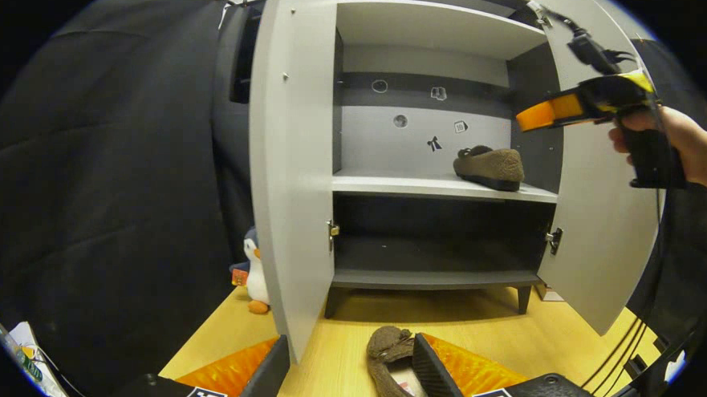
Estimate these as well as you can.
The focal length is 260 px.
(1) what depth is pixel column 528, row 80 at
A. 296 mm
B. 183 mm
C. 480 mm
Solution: C
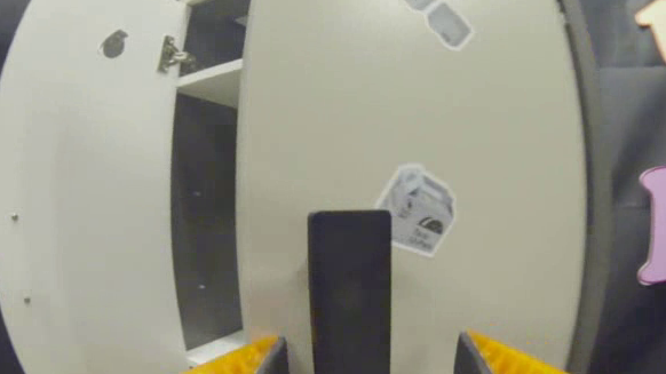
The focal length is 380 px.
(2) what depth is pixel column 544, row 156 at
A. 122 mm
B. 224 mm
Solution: B
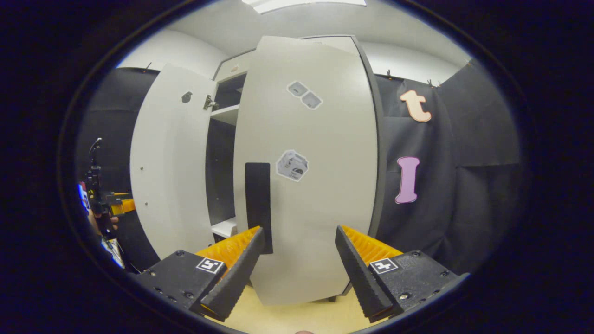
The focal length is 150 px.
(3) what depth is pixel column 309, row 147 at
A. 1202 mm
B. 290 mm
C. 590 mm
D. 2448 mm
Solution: B
